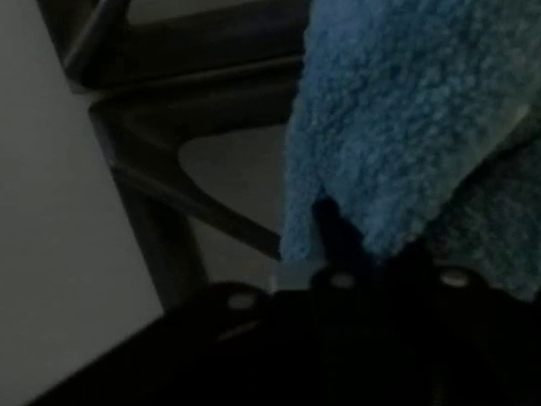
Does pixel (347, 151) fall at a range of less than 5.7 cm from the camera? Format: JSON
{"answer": false}
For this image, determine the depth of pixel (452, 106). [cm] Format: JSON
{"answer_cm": 13.2}
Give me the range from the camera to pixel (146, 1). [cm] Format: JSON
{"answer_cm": 23.4}
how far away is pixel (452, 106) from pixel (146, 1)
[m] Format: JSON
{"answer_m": 0.135}
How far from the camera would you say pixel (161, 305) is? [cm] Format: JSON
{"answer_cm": 30.2}
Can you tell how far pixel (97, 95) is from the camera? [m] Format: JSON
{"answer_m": 0.253}
